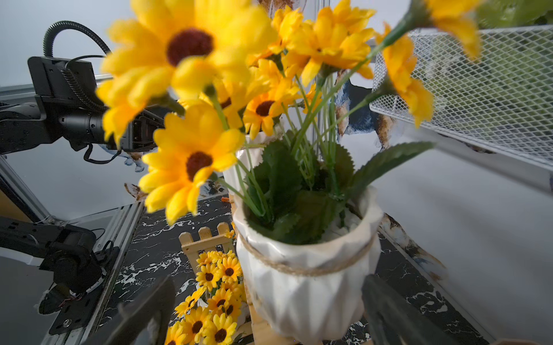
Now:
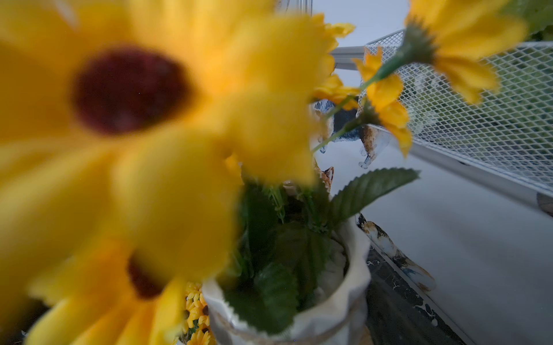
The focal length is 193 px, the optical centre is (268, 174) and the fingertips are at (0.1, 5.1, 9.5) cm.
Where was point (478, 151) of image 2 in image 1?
[483, 132]
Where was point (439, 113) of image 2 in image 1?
[447, 98]
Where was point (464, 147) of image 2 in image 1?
[470, 128]
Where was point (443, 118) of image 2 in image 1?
[450, 102]
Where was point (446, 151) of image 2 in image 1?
[454, 133]
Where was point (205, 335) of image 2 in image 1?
[227, 291]
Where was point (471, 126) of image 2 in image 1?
[477, 108]
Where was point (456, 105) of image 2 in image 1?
[463, 88]
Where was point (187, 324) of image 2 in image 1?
[211, 284]
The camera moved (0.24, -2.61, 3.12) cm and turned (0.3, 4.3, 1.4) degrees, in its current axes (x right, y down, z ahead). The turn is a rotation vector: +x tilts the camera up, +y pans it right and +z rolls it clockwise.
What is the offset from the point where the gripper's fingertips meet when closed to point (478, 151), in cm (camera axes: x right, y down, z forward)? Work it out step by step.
Match in image 1: (483, 132)
Lens distortion: small
Corrected for the turn = (483, 132) rotated by (-0.3, -4.3, -1.4) degrees = (452, 131)
Disparity in x = 452 - 478 = -26 px
Pixels from centre = 452 - 268 = 184 px
Depth = (focal length * move right - pixels from centre * move ahead) / disparity = (193 * 0.24 - 184 * 3.12) / (-26) = (46.32 - 574.08) / (-26) = -527.76 / (-26) = 20.3 cm
Right of the camera ~ 22.2 cm
Down from the camera ~ -2.2 cm
Offset = (right, down, depth) - fingertips = (22.2, -2.2, 20.3) - (0.1, 5.1, 9.5) = (22.1, -7.3, 10.8) cm
Would the fingertips close on that exact spot? no
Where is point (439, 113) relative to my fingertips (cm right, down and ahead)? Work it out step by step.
Match in image 1: (447, 98)
Lens distortion: small
Corrected for the turn = (447, 98) rotated by (-0.3, -4.3, -1.4) degrees = (420, 100)
Disparity in x = 420 - 439 = -19 px
Pixels from centre = 420 - 268 = 152 px
Depth = (focal length * move right - pixels from centre * move ahead) / disparity = (193 * 0.24 - 152 * 3.12) / (-19) = (46.32 - 474.24) / (-19) = -427.92 / (-19) = 22.5 cm
Right of the camera ~ 20.0 cm
Down from the camera ~ -6.7 cm
Offset = (right, down, depth) - fingertips = (20.0, -6.7, 22.5) - (0.1, 5.1, 9.5) = (19.9, -11.8, 13.0) cm
Would the fingertips close on that exact spot? no
